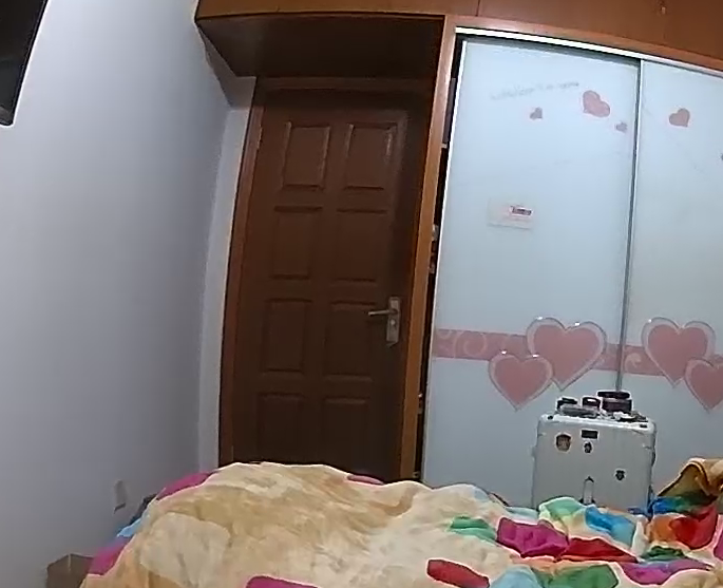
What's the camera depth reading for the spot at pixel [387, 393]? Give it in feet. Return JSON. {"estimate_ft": 9.3}
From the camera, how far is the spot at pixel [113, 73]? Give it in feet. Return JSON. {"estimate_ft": 6.3}
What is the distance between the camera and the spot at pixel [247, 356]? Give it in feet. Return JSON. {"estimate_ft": 9.7}
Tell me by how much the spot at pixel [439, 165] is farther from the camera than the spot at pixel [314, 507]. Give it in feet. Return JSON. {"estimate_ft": 4.5}
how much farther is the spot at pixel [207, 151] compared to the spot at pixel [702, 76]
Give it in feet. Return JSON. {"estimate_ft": 2.3}
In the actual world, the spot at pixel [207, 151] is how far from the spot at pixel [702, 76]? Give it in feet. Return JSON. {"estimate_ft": 6.9}
